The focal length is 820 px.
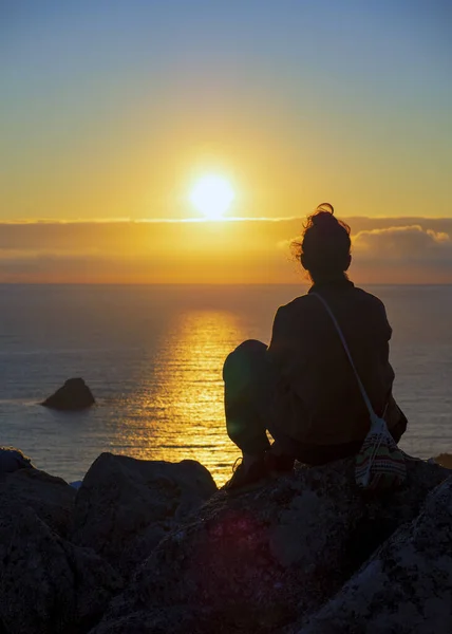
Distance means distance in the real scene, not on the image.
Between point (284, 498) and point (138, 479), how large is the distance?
3769 mm

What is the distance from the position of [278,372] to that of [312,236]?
1.07 m

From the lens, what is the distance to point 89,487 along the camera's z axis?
29.9 ft

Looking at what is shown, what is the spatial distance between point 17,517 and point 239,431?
83.3 inches

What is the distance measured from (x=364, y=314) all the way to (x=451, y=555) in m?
1.98

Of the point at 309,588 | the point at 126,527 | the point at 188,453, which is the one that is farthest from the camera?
the point at 188,453

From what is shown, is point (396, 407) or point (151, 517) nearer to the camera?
point (396, 407)

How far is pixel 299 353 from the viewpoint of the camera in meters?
6.12

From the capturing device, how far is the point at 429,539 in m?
4.88

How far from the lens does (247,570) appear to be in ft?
19.6

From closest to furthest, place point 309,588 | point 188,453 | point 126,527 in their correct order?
1. point 309,588
2. point 126,527
3. point 188,453

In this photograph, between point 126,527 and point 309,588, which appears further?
point 126,527

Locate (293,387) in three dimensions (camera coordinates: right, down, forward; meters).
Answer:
(0.50, 0.53, 6.21)

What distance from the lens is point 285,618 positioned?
5.68 metres

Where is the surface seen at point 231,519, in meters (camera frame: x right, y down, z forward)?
(0.04, 1.55, 6.33)

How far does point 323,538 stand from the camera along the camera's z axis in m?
5.94

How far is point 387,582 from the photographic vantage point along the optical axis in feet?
15.4

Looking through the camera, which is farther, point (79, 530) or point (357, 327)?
point (79, 530)

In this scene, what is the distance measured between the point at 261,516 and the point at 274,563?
41 centimetres

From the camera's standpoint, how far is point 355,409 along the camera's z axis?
6.12m

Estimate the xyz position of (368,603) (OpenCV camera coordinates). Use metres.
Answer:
(0.80, 1.62, 4.65)

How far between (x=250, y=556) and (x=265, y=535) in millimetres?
190

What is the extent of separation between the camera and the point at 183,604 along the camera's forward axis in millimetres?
6156
